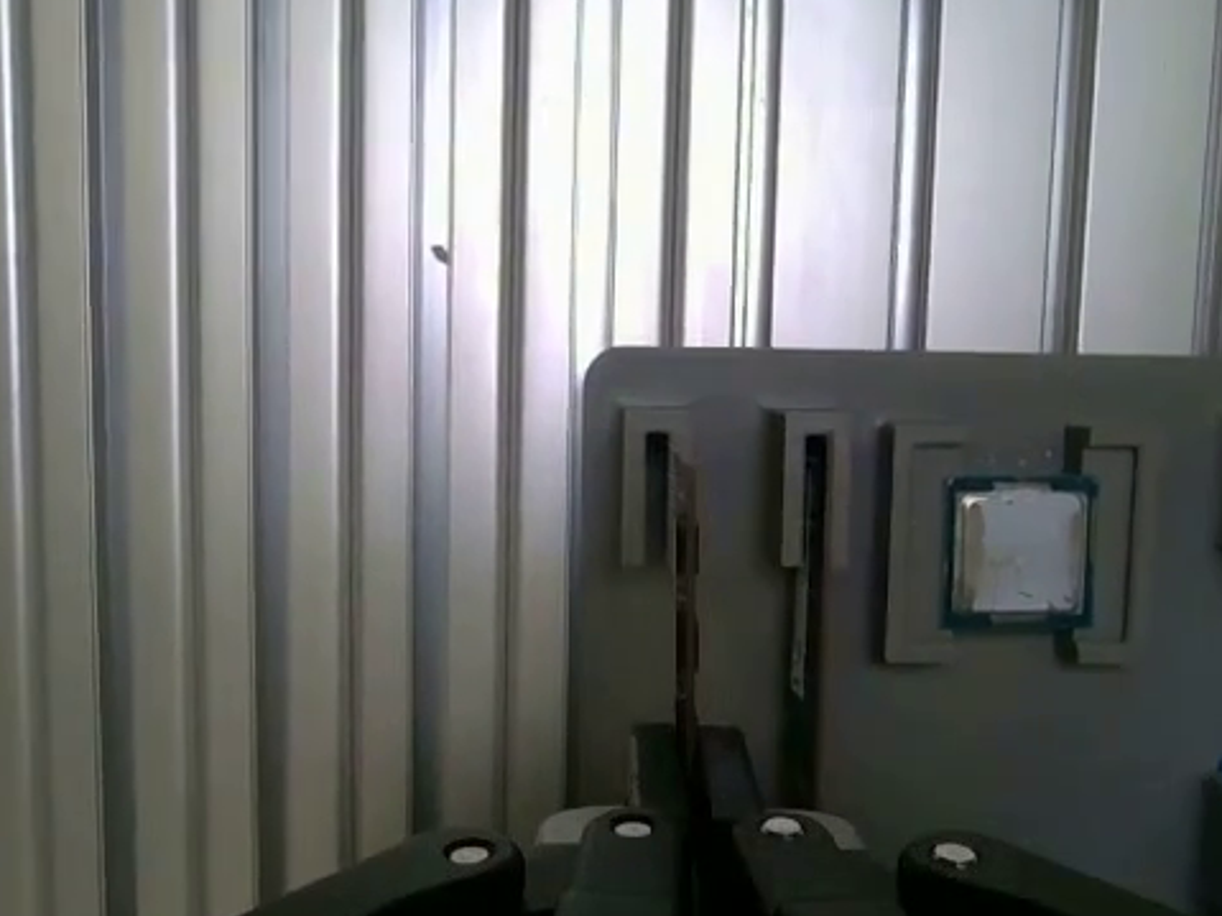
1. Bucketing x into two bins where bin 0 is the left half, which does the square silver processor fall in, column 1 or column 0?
Column 1.
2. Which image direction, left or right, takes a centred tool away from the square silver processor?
Left.
